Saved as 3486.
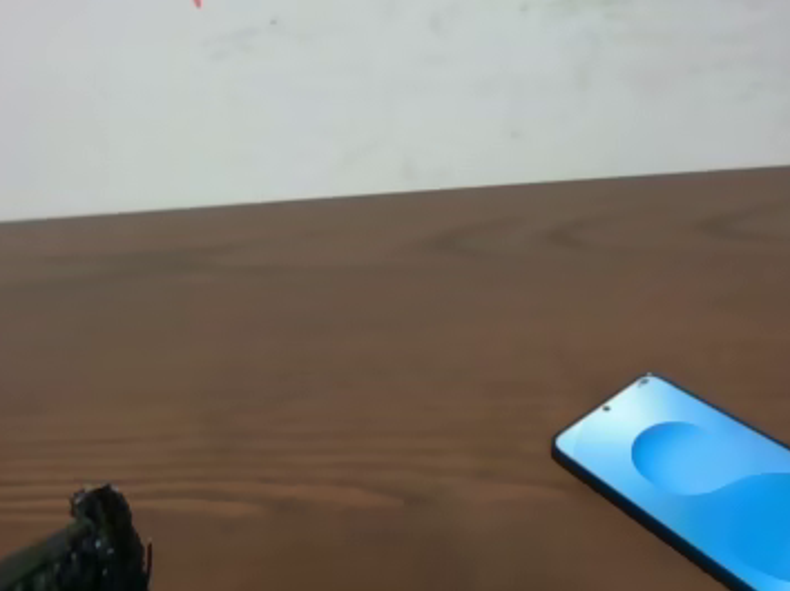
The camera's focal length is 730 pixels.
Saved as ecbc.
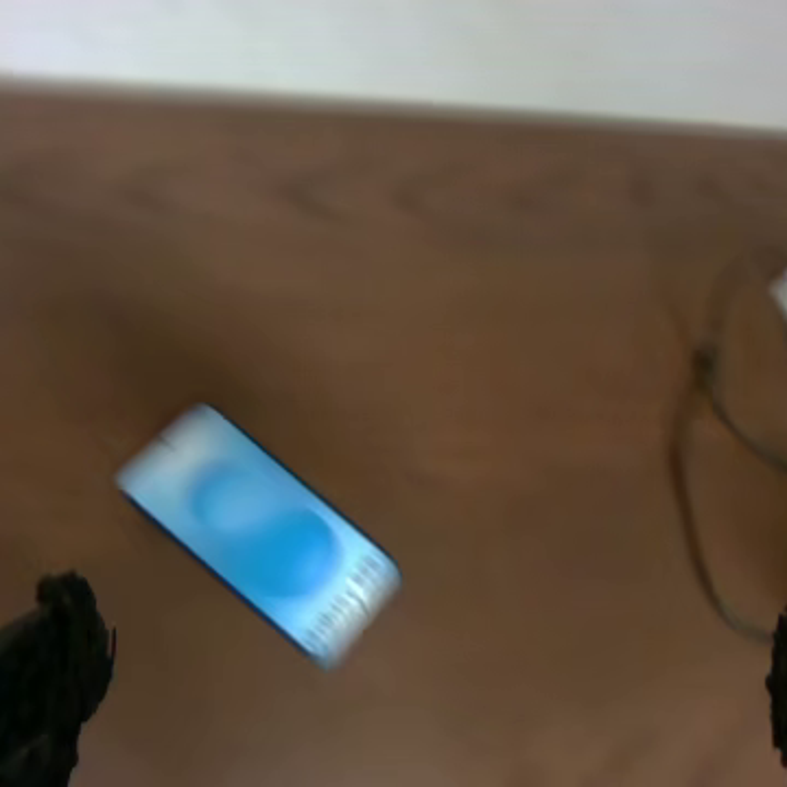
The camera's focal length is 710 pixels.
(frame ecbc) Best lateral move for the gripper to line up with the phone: left.
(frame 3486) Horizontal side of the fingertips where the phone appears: right
